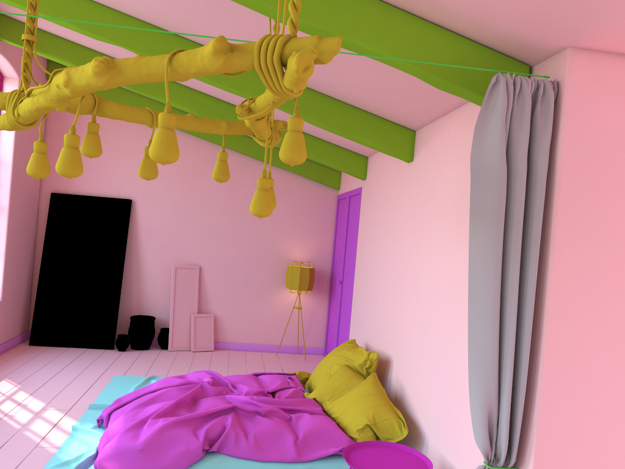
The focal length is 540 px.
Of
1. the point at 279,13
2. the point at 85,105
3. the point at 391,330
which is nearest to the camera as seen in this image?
the point at 279,13

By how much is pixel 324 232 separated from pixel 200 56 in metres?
6.89

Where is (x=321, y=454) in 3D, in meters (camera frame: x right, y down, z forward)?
(0.07, 1.61, 4.09)

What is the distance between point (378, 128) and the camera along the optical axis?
496 cm

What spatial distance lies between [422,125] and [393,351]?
2098 mm

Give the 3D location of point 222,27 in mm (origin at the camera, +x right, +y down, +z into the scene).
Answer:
(-690, -1632, 4150)

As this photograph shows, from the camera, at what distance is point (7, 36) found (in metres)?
6.20

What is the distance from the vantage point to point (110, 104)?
273 cm

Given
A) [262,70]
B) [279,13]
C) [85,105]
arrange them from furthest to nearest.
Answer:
[85,105], [279,13], [262,70]

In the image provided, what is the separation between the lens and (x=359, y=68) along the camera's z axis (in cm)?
399

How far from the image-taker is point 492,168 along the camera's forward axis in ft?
9.06

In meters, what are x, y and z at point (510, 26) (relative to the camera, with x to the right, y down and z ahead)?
(0.99, -1.07, 2.72)

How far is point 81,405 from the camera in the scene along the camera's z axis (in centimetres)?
540

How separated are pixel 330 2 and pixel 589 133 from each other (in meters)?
1.49

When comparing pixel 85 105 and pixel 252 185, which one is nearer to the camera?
pixel 85 105

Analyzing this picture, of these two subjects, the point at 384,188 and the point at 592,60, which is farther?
the point at 384,188

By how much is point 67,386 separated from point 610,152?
18.6 feet

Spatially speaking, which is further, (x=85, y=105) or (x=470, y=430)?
(x=470, y=430)

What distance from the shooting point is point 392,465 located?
11.7 ft

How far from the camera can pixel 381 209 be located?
6.00m

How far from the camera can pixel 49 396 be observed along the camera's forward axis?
18.3 ft

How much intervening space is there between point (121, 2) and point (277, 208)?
4507 millimetres

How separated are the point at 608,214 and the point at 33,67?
24.4 feet
